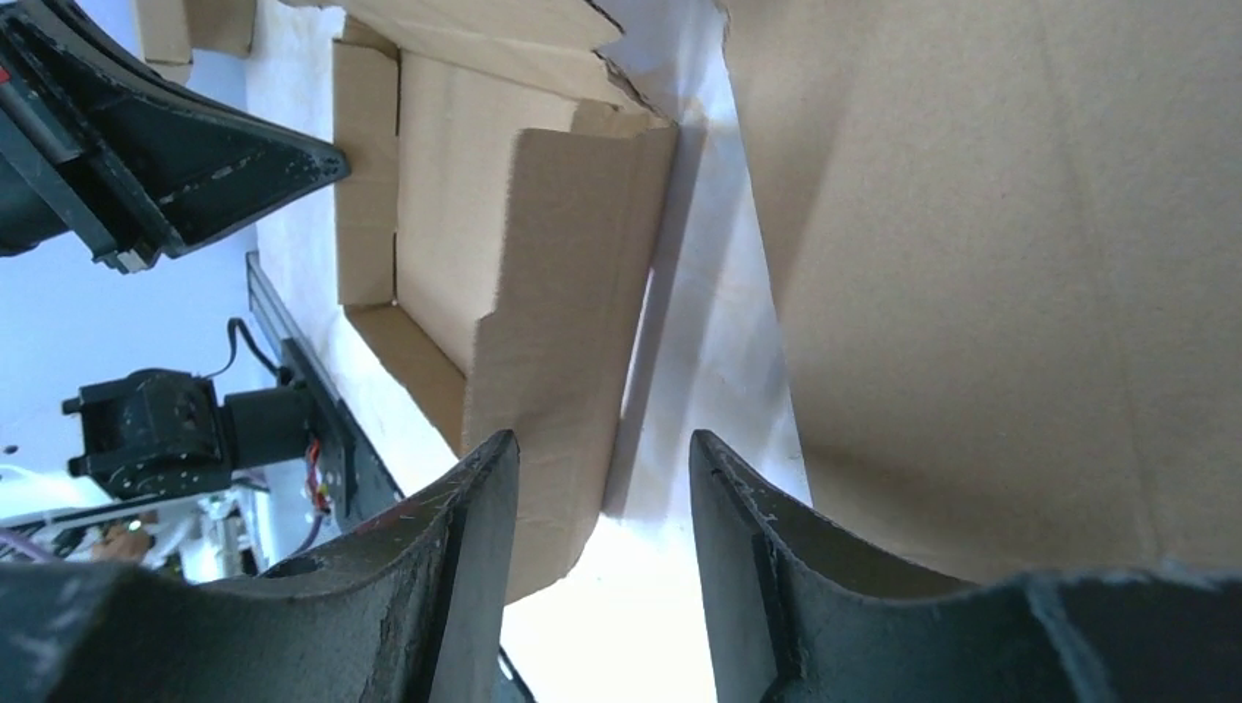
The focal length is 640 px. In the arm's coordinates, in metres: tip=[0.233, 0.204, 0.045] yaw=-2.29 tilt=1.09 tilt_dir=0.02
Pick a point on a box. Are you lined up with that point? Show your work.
Box: at (514, 369)
Spot straight below the gripper: (708, 420)
Gap right in the picture ≈ -0.018 m
Gap up in the picture ≈ 0.016 m
Picture right, in the arm's axes = (cos(yaw), sin(yaw)) = (cos(-2.29), sin(-2.29)) = (-0.659, -0.752)
Picture up, in the arm's axes = (-sin(yaw), cos(yaw)) = (0.752, -0.659)
Move = gap right * picture right + gap up * picture up = -0.018 * (-0.659, -0.752) + 0.016 * (0.752, -0.659) = (0.024, 0.003) m
Target = tip + move = (0.233, 0.204) + (0.024, 0.003) = (0.257, 0.207) m
Distance to move = sqrt(0.024^2 + 0.003^2) = 0.024 m
Lined up (within 0.02 m)? 0.024 >= 0.02, so no
